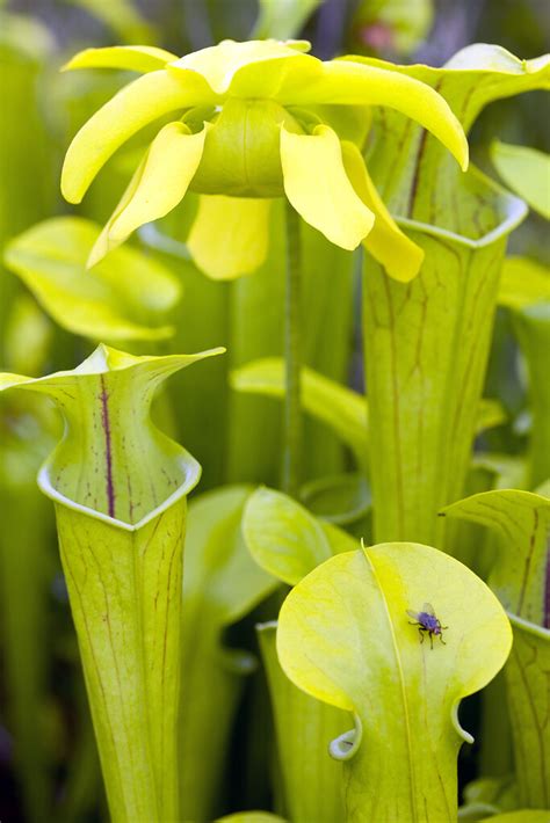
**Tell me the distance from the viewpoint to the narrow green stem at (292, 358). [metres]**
~0.41 m

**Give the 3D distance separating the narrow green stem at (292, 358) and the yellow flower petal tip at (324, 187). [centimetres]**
~8 cm

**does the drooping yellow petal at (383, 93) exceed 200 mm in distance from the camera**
Yes

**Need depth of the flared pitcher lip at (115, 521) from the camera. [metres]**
~0.35 m

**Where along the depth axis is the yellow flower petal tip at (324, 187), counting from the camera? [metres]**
~0.34 m

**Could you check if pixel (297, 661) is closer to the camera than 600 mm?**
Yes

